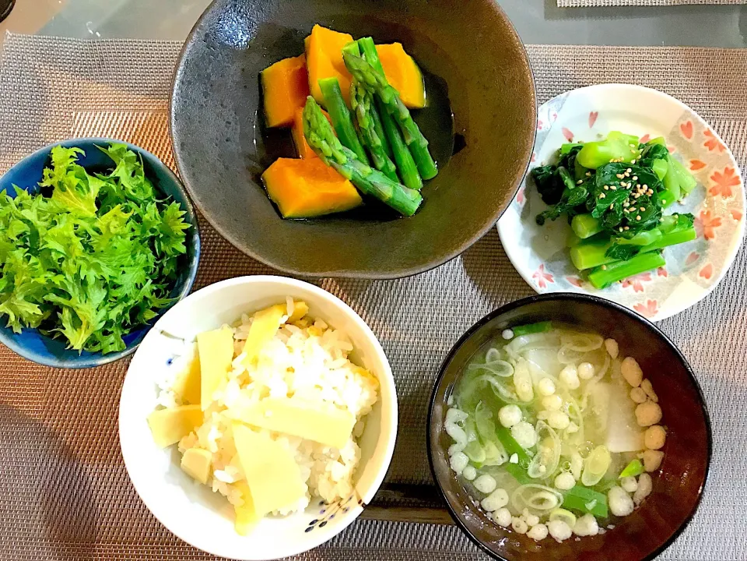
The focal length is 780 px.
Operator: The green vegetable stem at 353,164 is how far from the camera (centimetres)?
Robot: Looks like 35.7 cm.
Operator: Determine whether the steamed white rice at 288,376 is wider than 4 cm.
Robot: Yes
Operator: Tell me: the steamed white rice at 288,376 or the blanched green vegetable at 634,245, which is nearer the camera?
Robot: That's the steamed white rice.
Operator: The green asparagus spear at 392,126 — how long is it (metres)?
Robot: 0.076 m or so.
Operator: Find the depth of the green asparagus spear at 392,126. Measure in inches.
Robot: It's about 14.6 in away.
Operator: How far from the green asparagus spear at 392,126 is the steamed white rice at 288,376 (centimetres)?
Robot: 13.0 cm or so.
